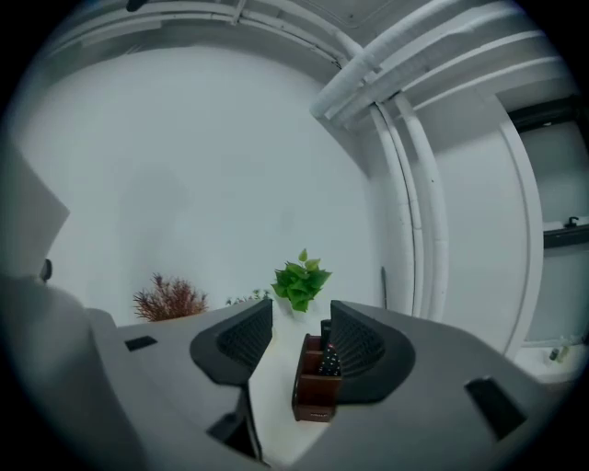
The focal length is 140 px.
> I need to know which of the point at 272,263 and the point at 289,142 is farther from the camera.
point at 289,142
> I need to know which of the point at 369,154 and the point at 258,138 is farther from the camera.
point at 369,154
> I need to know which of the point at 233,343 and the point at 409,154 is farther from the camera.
point at 409,154
